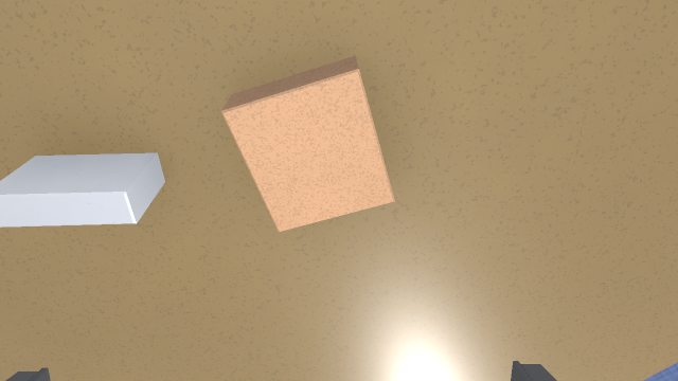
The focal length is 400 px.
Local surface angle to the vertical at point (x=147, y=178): 0°
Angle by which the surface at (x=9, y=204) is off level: 0°
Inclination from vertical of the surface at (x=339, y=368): 90°
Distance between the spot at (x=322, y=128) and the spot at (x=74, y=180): 10.3 cm
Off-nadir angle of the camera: 31°
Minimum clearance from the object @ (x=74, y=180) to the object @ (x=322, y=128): 4.4 cm
